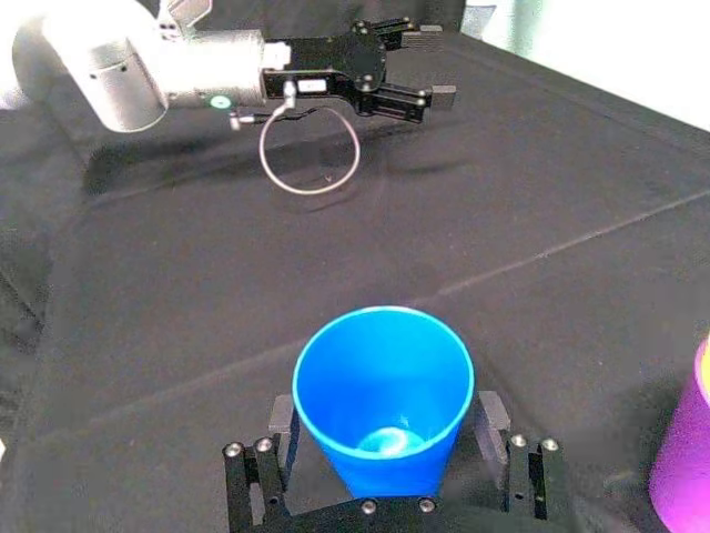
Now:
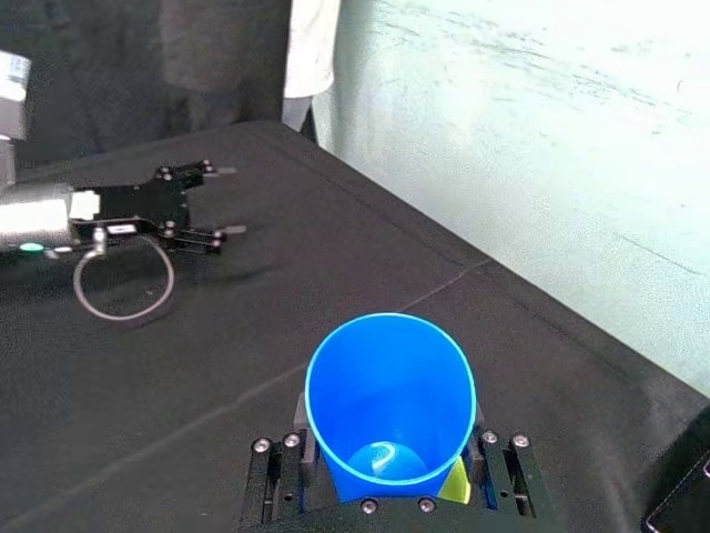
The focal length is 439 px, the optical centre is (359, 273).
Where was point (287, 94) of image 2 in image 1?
[470, 3]
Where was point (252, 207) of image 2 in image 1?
hidden
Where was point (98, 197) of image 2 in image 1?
[289, 49]
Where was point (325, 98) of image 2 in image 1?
[501, 23]
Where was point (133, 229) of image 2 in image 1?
[324, 87]
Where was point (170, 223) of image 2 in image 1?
[367, 77]
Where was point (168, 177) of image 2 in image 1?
[364, 31]
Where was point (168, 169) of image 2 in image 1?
[363, 24]
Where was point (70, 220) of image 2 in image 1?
[261, 70]
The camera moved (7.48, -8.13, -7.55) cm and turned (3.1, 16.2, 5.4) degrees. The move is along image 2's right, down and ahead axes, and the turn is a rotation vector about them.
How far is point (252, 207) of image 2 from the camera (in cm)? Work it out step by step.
Same point in image 1: hidden, so can't triangulate
Depth ~ 61.9 cm
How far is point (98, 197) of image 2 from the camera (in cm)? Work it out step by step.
Same point in image 1: (289, 49)
Lens distortion: small
Corrected for the turn = (289, 49) rotated by (-3.1, -16.2, -5.4) degrees = (134, 72)
Parallax in y = 72 - 197 = -125 px
Pixels from centre = 72 - 273 = -201 px
Depth = (focal length * move down - pixels from centre * move ahead) / parallax = (439 * (-8.13) - (-201) * (-7.55)) / (-125) = (-3569.07 - 1517.55) / (-125) = -5086.62 / (-125) = 40.7 cm
